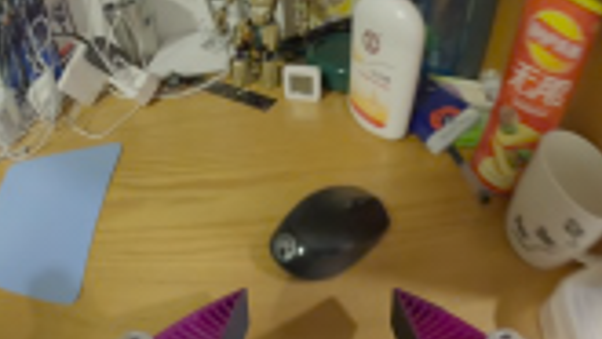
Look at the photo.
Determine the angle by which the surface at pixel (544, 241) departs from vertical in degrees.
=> 5 degrees
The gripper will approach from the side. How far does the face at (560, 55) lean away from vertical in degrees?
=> 2 degrees
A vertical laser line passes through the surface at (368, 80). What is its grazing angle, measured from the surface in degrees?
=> 2 degrees
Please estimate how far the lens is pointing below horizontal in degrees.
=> 48 degrees
